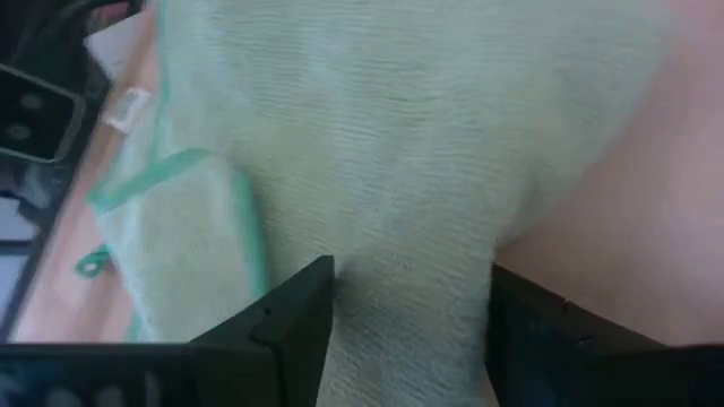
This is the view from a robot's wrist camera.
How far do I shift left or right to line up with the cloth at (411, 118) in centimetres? right 0.5
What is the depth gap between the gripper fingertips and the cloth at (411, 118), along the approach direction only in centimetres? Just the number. 2.3
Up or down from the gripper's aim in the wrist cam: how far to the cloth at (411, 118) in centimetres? up 4.0
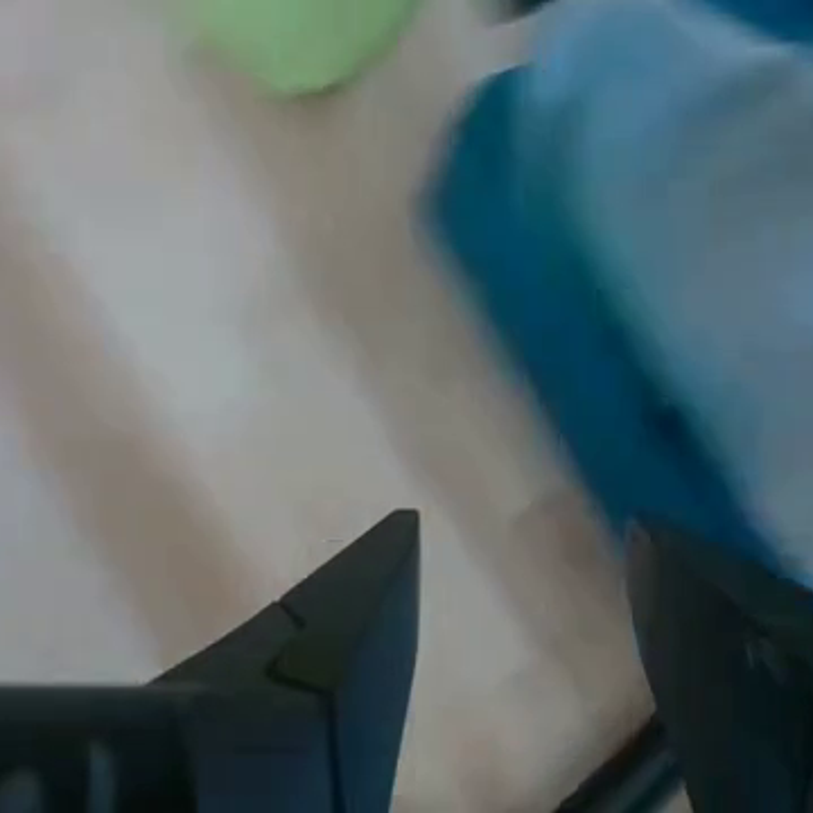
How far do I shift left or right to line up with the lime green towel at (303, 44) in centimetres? left 7.0
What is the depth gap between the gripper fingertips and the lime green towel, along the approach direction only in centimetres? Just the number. 22.3
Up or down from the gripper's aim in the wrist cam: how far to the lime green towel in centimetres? up 8.9
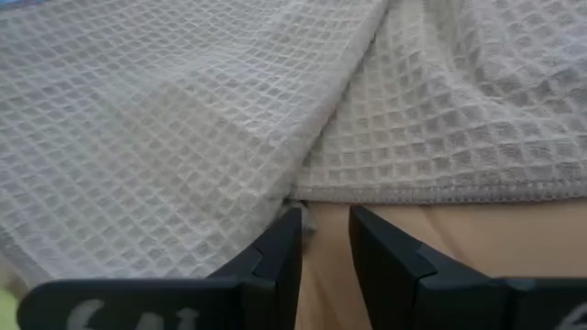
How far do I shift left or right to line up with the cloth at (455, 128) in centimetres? right 4.5
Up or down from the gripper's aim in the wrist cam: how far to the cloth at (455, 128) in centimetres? up 3.3
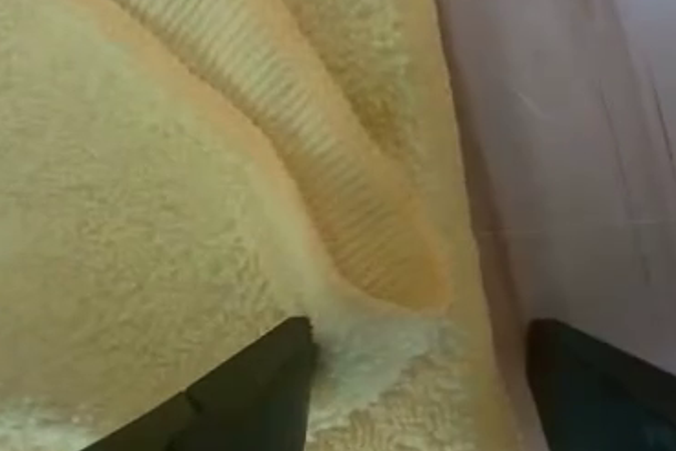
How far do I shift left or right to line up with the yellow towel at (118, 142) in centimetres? left 5.8
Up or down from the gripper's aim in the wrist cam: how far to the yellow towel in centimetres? up 3.3
